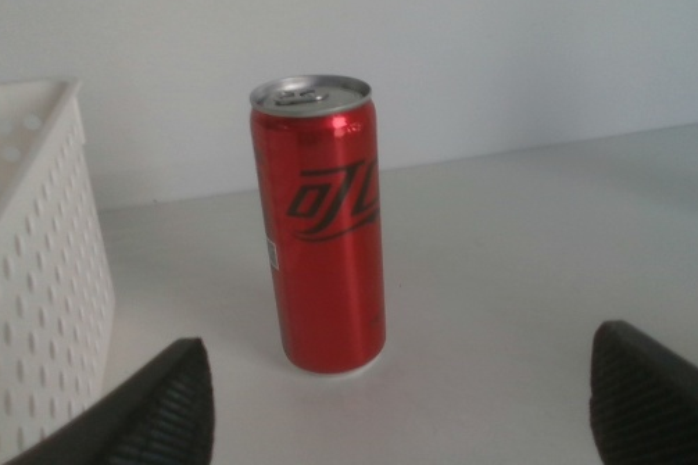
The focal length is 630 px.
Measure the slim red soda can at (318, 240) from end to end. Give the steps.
Physical size ≈ 14.6 cm
Edge pixels: (311, 77), (325, 372)
Size in pixels = √((325 − 311)² + (372 − 77)²) = 295 px
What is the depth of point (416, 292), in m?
0.390
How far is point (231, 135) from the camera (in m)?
0.509
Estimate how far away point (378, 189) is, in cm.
28.8
